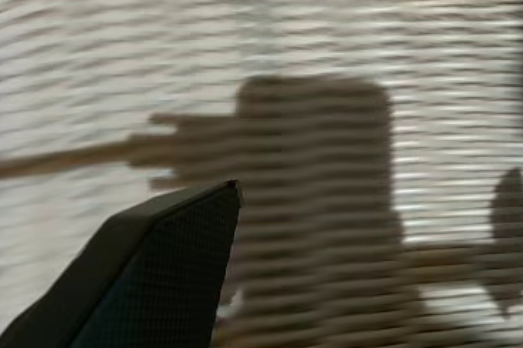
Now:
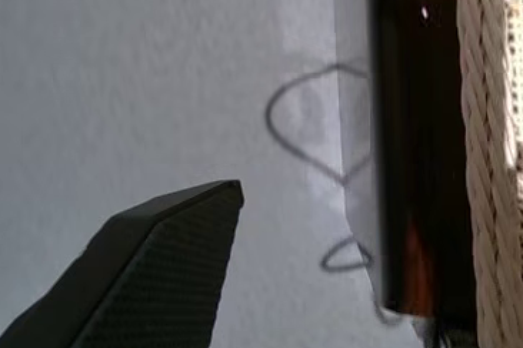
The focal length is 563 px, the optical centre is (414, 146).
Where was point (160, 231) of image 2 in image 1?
on the gripper
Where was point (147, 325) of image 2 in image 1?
on the gripper
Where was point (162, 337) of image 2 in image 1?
on the gripper
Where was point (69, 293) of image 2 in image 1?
on the gripper
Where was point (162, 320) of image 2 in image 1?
on the gripper
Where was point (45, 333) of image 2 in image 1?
on the gripper
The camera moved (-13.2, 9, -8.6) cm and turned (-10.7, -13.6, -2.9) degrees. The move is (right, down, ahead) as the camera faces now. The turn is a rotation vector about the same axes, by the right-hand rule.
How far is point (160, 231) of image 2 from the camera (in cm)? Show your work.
Match in image 1: it moves with the camera, so can't triangulate
Estimated depth ≈ 8.1 cm
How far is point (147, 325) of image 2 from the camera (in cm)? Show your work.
Match in image 1: it moves with the camera, so can't triangulate
Estimated depth ≈ 7.7 cm
